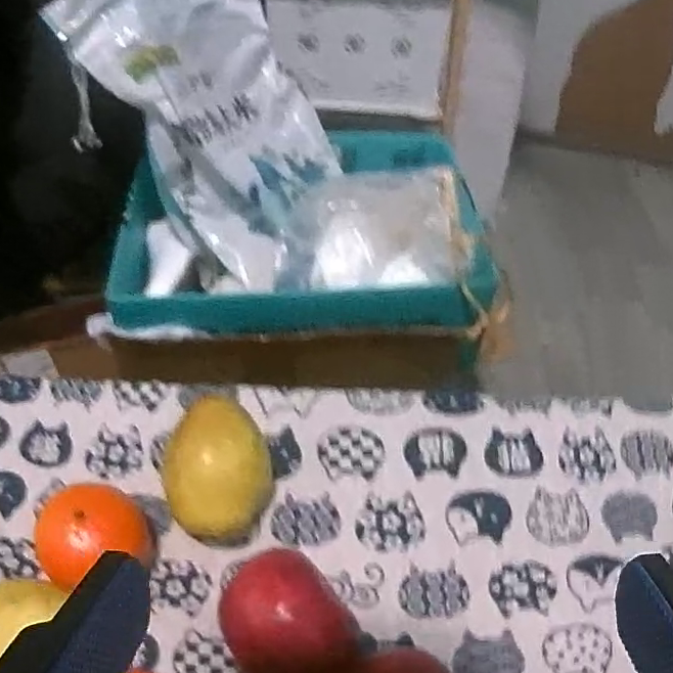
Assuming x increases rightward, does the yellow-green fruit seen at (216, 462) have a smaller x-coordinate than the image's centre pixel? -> Yes
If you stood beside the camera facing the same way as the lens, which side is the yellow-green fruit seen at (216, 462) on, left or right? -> Left
